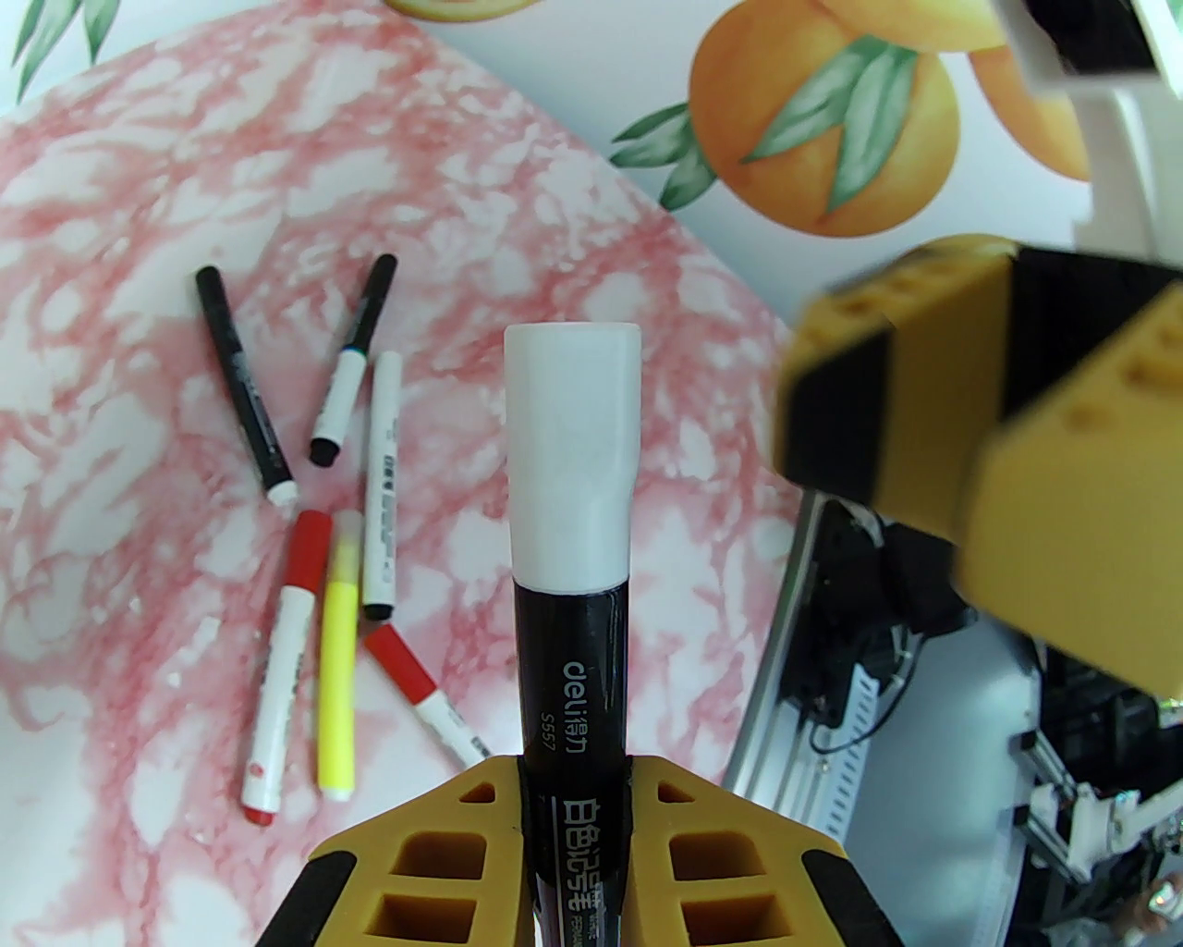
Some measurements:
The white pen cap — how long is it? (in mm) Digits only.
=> 31
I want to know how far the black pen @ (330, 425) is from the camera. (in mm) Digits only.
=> 288
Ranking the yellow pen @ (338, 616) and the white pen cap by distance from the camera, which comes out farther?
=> yellow pen
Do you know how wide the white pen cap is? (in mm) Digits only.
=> 15
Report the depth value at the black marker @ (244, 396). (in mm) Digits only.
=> 268
